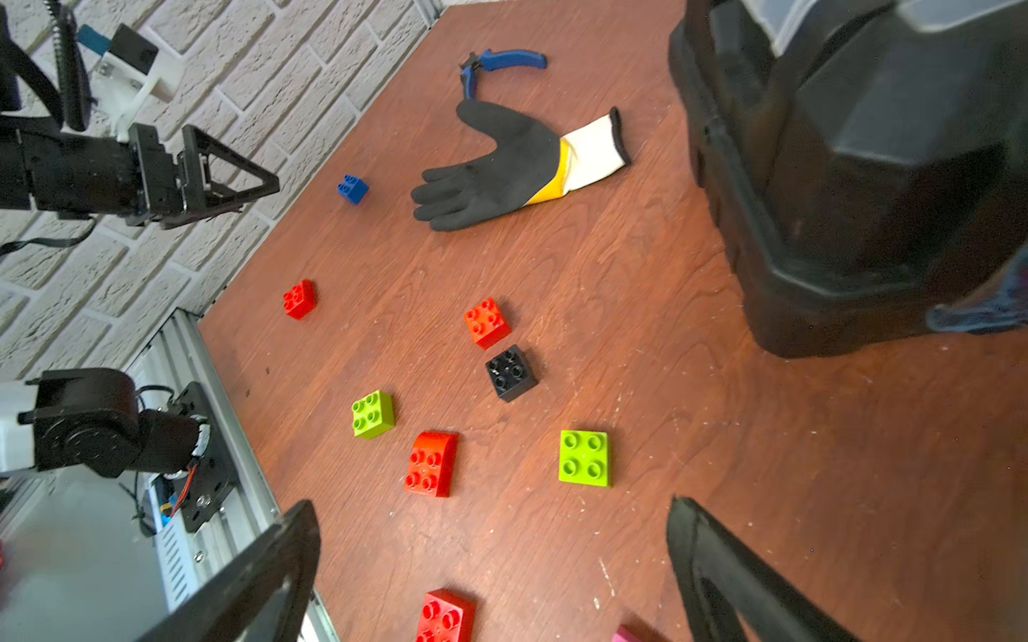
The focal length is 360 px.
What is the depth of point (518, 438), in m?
0.29
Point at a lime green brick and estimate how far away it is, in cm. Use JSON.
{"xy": [583, 446], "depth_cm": 24.4}
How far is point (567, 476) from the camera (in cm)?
24.1
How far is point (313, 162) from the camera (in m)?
0.70
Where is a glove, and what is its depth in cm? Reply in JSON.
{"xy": [537, 166], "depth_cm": 37.1}
